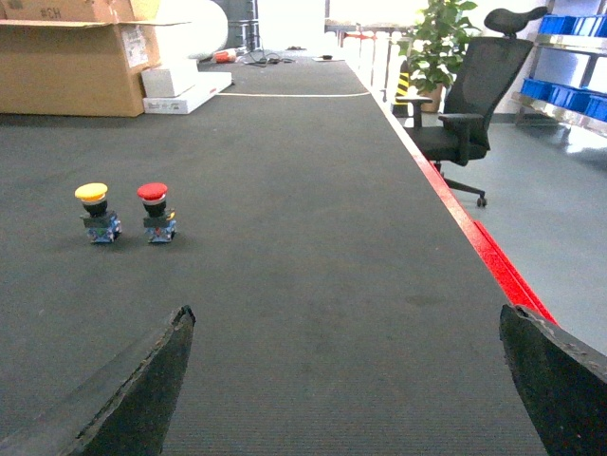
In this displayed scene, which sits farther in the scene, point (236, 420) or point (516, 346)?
point (236, 420)

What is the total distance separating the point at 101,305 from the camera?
42.3 cm

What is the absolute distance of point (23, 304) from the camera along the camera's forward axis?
0.424m

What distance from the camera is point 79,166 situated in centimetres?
79.0

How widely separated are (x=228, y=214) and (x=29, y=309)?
0.289m

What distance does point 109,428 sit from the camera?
0.066 m

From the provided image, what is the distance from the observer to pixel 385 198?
68.5cm

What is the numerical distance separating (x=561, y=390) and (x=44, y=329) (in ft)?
1.496

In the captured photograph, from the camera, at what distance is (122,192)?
2.239 feet

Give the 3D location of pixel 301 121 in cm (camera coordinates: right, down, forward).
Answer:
(-2.5, -33.7, 111.3)

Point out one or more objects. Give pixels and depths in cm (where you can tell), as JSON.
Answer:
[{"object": "red strip", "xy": [494, 260], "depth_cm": 51.6}, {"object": "office chair", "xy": [469, 94]}]

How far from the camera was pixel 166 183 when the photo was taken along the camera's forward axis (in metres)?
0.722

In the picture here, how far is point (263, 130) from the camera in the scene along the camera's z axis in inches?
40.36

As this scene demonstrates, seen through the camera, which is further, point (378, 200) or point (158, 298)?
point (378, 200)

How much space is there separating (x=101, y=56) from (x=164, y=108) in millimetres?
203

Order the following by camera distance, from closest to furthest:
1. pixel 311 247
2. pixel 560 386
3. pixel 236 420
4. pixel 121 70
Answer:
1. pixel 560 386
2. pixel 236 420
3. pixel 311 247
4. pixel 121 70

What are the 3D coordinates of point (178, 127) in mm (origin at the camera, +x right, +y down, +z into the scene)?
(-356, -297, 1039)

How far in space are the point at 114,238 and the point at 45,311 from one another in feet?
0.475
